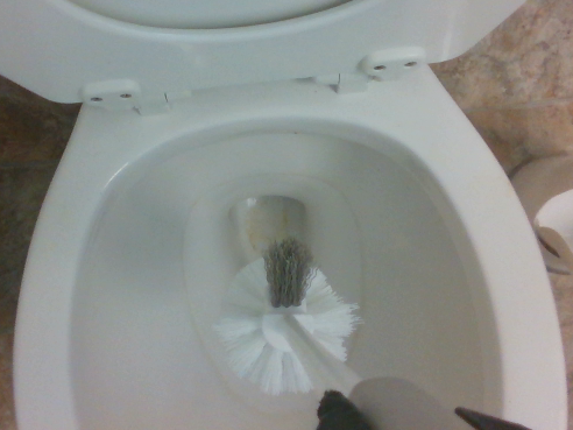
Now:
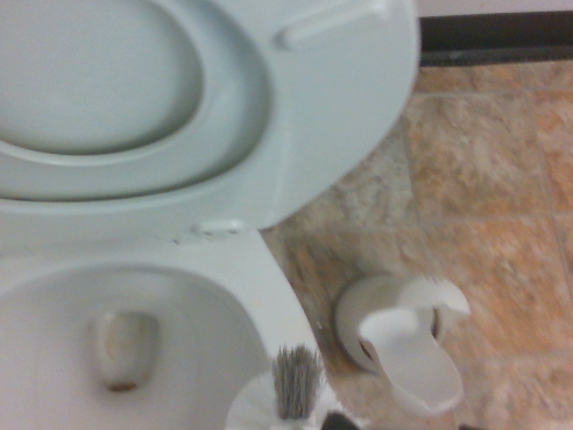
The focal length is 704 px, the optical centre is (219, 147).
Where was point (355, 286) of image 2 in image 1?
[524, 167]
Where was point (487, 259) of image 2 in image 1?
out of view
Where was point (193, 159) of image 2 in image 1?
out of view
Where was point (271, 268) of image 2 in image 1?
[454, 114]
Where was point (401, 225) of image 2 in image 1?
out of view
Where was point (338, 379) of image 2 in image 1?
hidden
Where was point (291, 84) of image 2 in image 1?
out of view
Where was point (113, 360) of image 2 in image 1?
[256, 250]
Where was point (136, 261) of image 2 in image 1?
[289, 115]
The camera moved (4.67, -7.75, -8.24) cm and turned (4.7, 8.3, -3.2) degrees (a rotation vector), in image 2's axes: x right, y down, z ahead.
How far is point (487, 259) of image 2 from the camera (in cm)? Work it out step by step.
Same point in image 1: out of view, so can't triangulate
Estimated depth ≈ 100.5 cm
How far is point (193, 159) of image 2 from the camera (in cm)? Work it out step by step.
Same point in image 1: out of view, so can't triangulate
Estimated depth ≈ 46.7 cm
